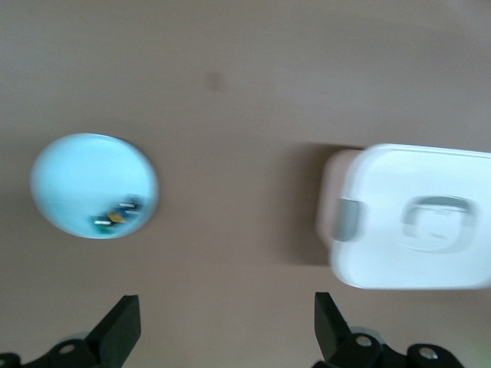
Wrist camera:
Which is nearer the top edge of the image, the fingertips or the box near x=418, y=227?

The box near x=418, y=227 is closer to the top edge than the fingertips.

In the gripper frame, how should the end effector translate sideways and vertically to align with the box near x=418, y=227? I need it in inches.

It's 11.0 inches to the right and 1.1 inches down in the gripper's frame.

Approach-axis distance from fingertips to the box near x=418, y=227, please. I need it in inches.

11.9 inches forward.

